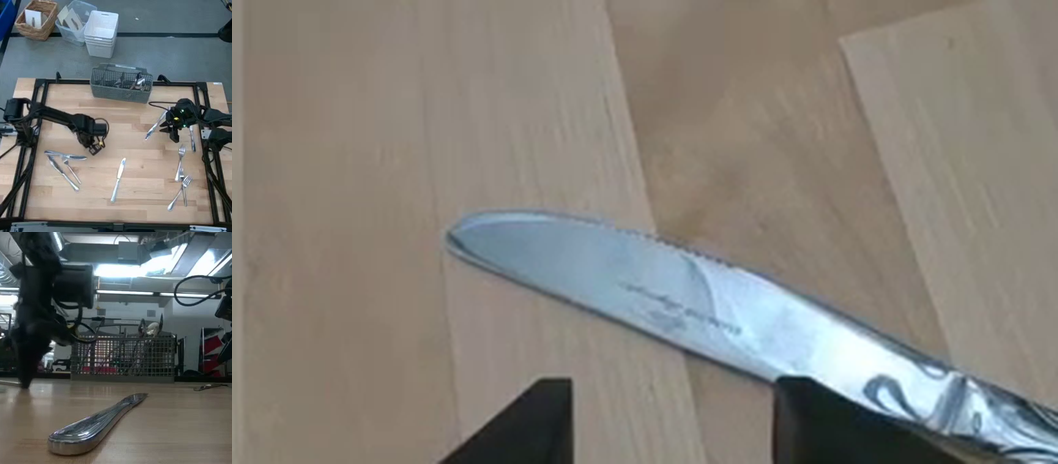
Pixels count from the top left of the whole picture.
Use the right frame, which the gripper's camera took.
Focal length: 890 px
Q1. what depth is the surface at [942, 115] at
In mm, please. Format: JSON
A1. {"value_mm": 184}

Q2. What's the extra depth of the surface at [260, 233] beyond the table knife near [813, 351]? In mm, please. Format: JSON
A2. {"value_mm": 33}

Q3. Measure how far the surface at [370, 301] and the table knife near [813, 351] are from each other. In mm, please. Format: JSON
A3. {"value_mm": 92}

